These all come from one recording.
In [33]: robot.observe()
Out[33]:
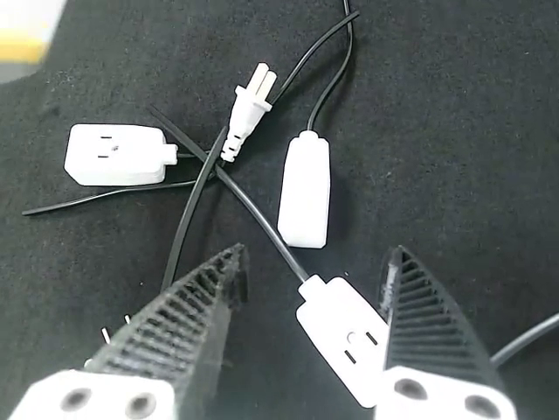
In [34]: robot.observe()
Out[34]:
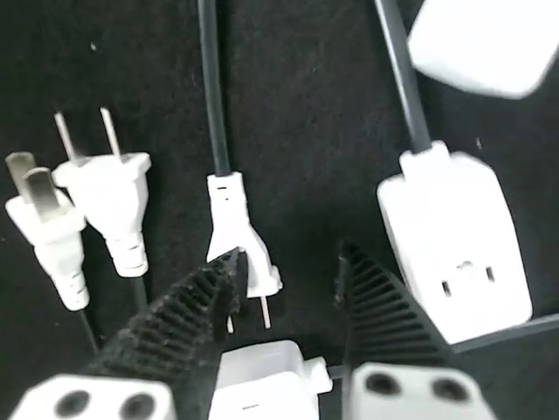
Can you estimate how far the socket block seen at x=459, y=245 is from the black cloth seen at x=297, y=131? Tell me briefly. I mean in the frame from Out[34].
Approximately 0.051 m.
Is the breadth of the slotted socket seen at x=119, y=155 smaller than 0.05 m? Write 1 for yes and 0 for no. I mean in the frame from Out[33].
1
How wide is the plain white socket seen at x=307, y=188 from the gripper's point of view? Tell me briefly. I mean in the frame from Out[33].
roughly 0.024 m
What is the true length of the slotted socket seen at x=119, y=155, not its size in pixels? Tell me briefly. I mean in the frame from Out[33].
It's 0.059 m long.
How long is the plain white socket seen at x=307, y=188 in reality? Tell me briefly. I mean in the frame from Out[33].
I'd guess 0.057 m.
